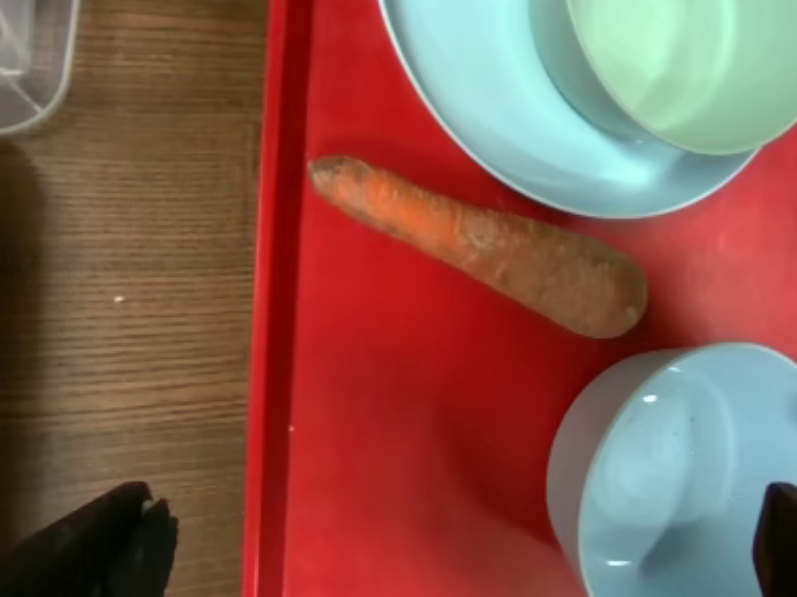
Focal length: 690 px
How far ahead, along the approach direction, is the red tray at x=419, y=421 from the gripper fingers?
Options: 0.092 m | 0.134 m
0.134 m
Which way must you shift to be aligned with the red tray: left or right?
Options: left | right
left
Is the fingertip distance to the carrot shorter than 0.075 m?
Options: No | Yes
No
